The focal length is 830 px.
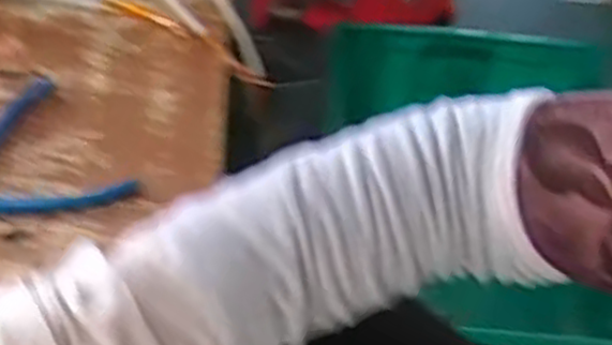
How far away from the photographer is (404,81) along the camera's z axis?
135.3 centimetres

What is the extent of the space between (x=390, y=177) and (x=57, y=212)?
0.294 m

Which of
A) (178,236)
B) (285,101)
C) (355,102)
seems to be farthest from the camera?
(285,101)

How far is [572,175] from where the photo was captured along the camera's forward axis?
1.028ft

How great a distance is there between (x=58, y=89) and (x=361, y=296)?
0.369 m

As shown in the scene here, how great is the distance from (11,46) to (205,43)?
0.154 m

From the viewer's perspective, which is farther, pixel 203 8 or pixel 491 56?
pixel 491 56

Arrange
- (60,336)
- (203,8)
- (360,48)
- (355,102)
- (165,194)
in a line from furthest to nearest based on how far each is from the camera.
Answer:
(355,102)
(360,48)
(203,8)
(165,194)
(60,336)

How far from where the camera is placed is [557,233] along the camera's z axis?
0.325 metres

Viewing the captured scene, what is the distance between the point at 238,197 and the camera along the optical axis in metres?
0.336

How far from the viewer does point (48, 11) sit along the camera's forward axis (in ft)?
2.269

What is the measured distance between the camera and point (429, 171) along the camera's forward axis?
1.122 ft

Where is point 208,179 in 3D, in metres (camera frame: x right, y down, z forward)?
(-0.068, 0.005, 0.580)

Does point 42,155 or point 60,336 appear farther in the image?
point 42,155

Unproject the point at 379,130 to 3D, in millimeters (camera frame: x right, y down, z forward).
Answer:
(32, -18, 361)

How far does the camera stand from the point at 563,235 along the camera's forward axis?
323 millimetres

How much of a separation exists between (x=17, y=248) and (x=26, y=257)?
1.0 cm

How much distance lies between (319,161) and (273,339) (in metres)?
0.076

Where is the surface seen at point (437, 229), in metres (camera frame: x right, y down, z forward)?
(0.055, 0.024, 0.345)

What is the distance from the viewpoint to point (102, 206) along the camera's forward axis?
560mm

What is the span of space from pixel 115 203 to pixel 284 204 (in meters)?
0.260

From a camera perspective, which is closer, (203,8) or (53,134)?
(53,134)

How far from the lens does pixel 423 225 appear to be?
0.341 m
